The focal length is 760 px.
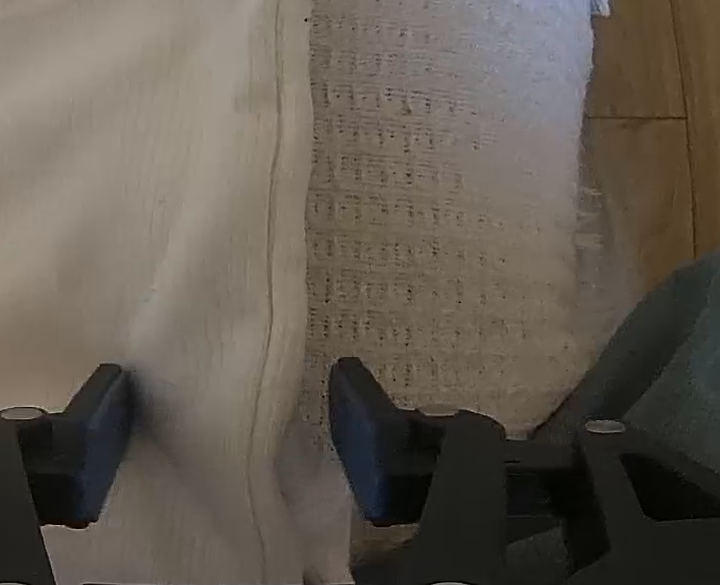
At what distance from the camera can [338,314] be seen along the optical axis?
19.4 cm

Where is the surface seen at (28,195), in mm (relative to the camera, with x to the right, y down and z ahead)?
(-69, -19, 147)

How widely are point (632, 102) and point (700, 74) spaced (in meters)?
0.07

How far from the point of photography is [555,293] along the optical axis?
0.22 m

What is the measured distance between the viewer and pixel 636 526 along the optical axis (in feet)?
0.23

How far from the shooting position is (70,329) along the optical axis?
0.465 ft

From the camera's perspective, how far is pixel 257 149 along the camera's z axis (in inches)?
4.89

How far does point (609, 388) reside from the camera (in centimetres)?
22.0

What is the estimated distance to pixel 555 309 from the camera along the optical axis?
218mm

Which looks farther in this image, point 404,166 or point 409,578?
point 404,166

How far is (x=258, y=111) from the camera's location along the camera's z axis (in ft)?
0.41

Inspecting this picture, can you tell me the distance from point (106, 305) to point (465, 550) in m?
0.09

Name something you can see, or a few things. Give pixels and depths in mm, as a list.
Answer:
- sofa cover (431,2): 208 mm

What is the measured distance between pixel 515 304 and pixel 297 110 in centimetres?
10.5

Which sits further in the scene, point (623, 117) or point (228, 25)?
point (623, 117)

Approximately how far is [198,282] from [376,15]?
113 mm

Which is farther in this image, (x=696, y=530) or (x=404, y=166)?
(x=404, y=166)

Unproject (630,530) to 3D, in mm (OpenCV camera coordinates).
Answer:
(28, 24, 71)
